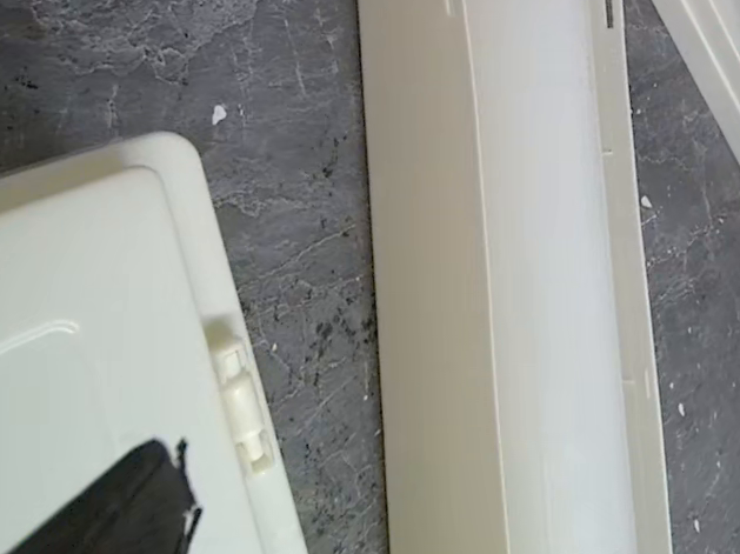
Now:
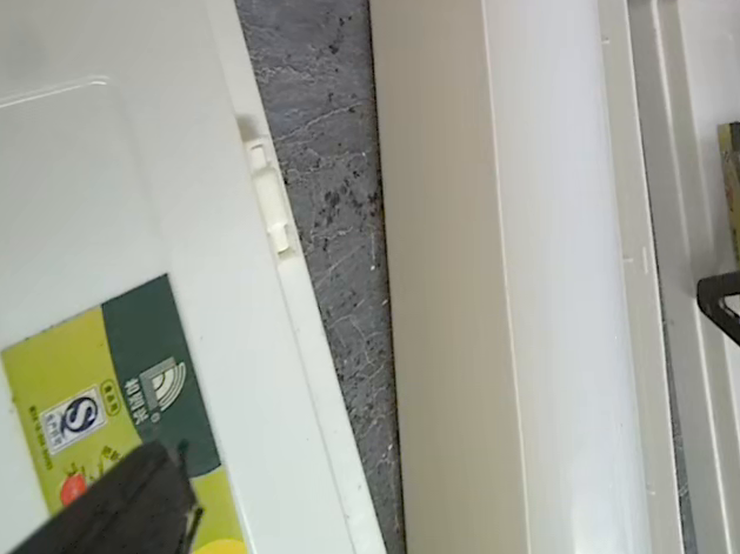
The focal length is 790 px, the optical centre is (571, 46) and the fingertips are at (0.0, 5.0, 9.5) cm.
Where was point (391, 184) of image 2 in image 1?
[385, 312]
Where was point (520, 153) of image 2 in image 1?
[516, 297]
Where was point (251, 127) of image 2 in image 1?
[225, 329]
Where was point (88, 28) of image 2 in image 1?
[44, 276]
